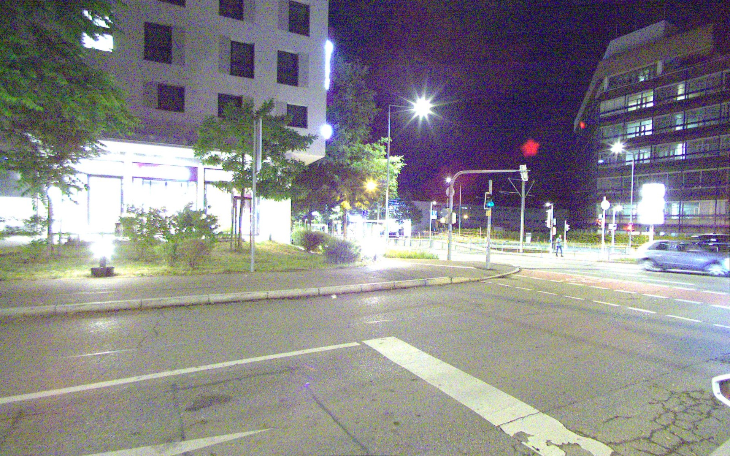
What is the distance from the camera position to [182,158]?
19.1 metres

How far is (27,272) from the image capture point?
786cm

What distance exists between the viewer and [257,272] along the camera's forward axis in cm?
912

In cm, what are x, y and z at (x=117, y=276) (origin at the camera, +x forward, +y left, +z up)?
(769, 514, -91)

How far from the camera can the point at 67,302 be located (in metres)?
5.84

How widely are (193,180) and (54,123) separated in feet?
32.8

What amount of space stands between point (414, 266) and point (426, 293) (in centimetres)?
350

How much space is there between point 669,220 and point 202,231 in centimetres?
5954

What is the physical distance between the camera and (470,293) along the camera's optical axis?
8.55m

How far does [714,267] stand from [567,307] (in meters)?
13.0

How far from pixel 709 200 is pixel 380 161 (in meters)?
43.9

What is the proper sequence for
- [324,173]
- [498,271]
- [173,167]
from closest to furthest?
[498,271] < [173,167] < [324,173]

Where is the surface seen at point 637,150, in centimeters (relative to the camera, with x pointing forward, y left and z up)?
(5419, -3897, 1121)

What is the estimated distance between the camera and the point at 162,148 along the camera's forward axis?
689 inches

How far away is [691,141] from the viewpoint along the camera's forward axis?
50.4 metres

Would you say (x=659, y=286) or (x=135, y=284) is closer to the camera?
(x=135, y=284)

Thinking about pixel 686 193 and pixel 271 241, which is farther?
pixel 686 193

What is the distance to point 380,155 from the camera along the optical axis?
107 feet

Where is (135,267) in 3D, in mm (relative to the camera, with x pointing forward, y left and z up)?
(8993, 5578, -852)

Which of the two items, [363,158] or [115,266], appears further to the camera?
[363,158]

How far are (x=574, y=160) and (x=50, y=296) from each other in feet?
295

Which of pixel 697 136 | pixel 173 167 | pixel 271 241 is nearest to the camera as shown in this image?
pixel 271 241

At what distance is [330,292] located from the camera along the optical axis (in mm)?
8049
